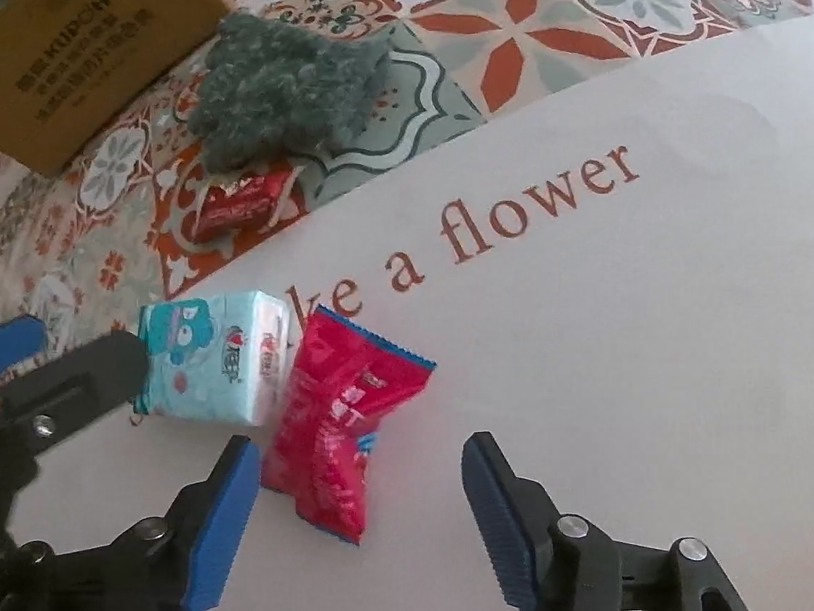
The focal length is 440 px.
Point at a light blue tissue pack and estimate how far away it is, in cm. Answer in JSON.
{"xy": [217, 351], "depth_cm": 16.1}
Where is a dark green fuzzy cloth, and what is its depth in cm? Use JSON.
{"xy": [280, 90], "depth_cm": 18.8}
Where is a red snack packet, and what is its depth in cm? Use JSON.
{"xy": [350, 377], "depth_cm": 14.3}
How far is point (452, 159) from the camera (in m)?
0.173
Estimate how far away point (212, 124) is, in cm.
21.0
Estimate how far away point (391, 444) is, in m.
0.158
